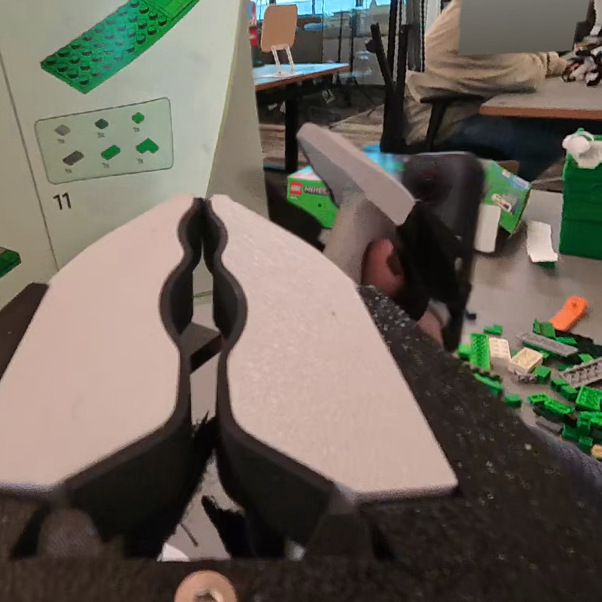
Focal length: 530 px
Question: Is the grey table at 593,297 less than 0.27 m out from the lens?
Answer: no

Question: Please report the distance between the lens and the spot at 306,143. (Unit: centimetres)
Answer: Depth: 18.3 cm.

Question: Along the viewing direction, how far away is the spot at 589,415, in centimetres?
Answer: It's about 46.7 cm away.

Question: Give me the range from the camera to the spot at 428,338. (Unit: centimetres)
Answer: Roughly 9.2 cm.

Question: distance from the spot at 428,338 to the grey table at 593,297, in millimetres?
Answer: It's about 641 mm.

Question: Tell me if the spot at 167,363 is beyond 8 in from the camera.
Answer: no

